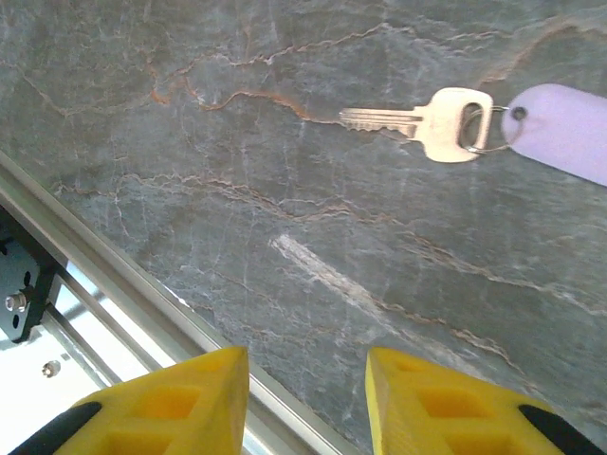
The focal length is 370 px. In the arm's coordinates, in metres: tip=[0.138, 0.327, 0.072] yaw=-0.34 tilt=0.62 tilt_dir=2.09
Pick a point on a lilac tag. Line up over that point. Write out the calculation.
Lilac tag: pixel (563, 135)
Where the gripper would land: (376, 308)
Offset right in the image ≈ 0.057 m
Offset up in the image ≈ 0.061 m
Image right, in the arm's axes = (cos(yaw), sin(yaw)) = (cos(-0.34), sin(-0.34)) = (0.943, -0.333)
Image up, in the arm's axes = (-sin(yaw), cos(yaw)) = (0.333, 0.943)
Move = offset right · image right + offset up · image up = 0.057 · (0.943, -0.333) + 0.061 · (0.333, 0.943) = (0.074, 0.039) m
New position = tip + move = (0.138, 0.327) + (0.074, 0.039) = (0.212, 0.366) m
Distance to move = √(0.074² + 0.039²) = 0.084 m
Lined up before moving (within 0.02 m)? 0.084 ≥ 0.02, so no
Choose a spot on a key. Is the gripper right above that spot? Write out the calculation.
Key: pixel (432, 123)
Where the gripper would land: (376, 308)
Offset right in the image ≈ 0.019 m
Offset up in the image ≈ 0.068 m
Image right, in the arm's axes = (cos(yaw), sin(yaw)) = (cos(-0.34), sin(-0.34)) = (0.943, -0.333)
Image up, in the arm's axes = (-sin(yaw), cos(yaw)) = (0.333, 0.943)
Move = offset right · image right + offset up · image up = 0.019 · (0.943, -0.333) + 0.068 · (0.333, 0.943) = (0.041, 0.058) m
New position = tip + move = (0.138, 0.327) + (0.041, 0.058) = (0.179, 0.385) m
Distance to move = √(0.041² + 0.058²) = 0.071 m
Lined up (within 0.02 m)? 0.071 ≥ 0.02, so no
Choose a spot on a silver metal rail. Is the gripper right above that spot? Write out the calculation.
Silver metal rail: pixel (283, 427)
Where the gripper would land: (376, 308)
Offset right in the image ≈ -0.043 m
Offset up in the image ≈ -0.061 m
Image right, in the arm's axes = (cos(yaw), sin(yaw)) = (cos(-0.34), sin(-0.34)) = (0.943, -0.333)
Image up, in the arm's axes = (-sin(yaw), cos(yaw)) = (0.333, 0.943)
Move = offset right · image right + offset up · image up = -0.043 · (0.943, -0.333) + (-0.061) · (0.333, 0.943) = (-0.061, -0.043) m
New position = tip + move = (0.138, 0.327) + (-0.061, -0.043) = (0.077, 0.284) m
Distance to move = √((-0.061)² + (-0.043)²) = 0.075 m
Lined up (within 0.02 m)? 0.075 ≥ 0.02, so no
